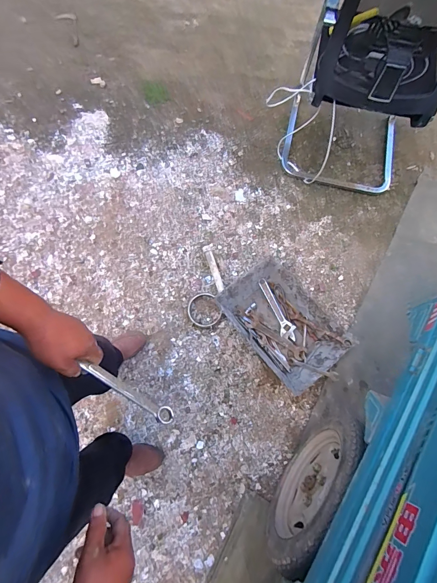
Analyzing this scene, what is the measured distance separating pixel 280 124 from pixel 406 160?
2.112ft

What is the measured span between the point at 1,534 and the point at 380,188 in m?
1.686

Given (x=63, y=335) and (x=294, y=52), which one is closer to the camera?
(x=63, y=335)

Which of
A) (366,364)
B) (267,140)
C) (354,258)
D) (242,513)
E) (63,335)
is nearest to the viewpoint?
(63,335)

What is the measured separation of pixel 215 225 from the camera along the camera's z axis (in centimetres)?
140.8

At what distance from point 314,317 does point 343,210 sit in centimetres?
55.9

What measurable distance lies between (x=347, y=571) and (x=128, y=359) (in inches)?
35.83

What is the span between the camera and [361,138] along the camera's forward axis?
1.526 metres

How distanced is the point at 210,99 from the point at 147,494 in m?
1.794

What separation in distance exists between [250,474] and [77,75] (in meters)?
2.068

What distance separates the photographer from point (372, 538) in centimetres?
53.8

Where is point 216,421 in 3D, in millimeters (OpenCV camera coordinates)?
(-8, 481, 1132)

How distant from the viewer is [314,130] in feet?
5.147

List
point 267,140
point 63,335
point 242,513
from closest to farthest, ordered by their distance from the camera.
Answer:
point 63,335
point 242,513
point 267,140

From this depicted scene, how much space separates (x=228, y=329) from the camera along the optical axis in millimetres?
1254

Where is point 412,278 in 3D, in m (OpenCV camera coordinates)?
(0.823, -0.053, 1.301)

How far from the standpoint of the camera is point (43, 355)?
0.407m

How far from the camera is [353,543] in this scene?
0.562 metres

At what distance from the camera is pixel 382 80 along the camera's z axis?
1.019 meters

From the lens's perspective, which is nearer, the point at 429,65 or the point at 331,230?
the point at 429,65

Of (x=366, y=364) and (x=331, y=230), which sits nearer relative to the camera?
(x=366, y=364)

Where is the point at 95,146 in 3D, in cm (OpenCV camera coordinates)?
(-60.9, -71.7, 151.4)

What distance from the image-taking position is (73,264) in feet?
4.402
